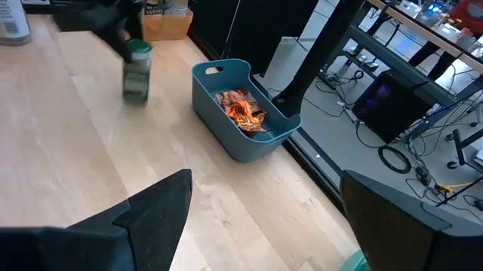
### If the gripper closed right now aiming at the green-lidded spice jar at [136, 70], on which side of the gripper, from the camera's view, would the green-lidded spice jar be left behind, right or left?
left

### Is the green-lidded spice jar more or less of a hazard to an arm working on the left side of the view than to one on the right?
more

